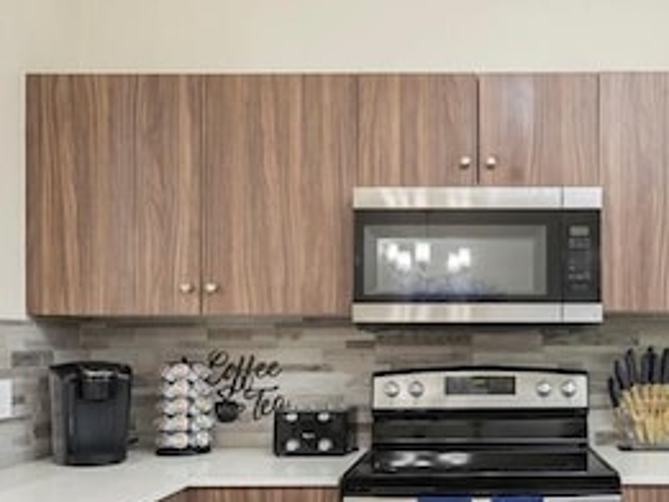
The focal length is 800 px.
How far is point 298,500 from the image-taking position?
2.20m

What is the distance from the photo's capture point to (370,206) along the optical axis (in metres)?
2.48

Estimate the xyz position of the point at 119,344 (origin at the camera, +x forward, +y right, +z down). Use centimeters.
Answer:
(298, -73, 34)

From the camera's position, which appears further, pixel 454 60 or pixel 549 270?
pixel 454 60

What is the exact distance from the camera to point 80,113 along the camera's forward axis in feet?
8.94

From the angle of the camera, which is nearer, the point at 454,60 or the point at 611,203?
the point at 611,203

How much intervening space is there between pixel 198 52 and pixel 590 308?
165 cm

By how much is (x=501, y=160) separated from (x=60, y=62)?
1527 mm

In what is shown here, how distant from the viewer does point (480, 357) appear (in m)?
2.74

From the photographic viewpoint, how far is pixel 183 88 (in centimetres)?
269

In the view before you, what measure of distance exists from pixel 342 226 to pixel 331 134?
0.29 m

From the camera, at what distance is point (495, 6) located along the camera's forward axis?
286 cm

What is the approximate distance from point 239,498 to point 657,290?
138cm

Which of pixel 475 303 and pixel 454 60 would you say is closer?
pixel 475 303

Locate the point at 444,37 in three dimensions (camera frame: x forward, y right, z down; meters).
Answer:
(2.88, 0.40, -0.74)

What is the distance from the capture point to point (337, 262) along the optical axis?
2.54m

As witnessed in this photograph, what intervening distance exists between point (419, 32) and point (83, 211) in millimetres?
1258

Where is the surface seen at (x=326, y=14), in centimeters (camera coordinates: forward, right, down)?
(296, 0, -81)

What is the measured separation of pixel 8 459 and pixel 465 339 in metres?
1.44

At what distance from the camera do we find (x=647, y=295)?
7.72 feet

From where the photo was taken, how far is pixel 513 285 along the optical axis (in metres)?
2.39
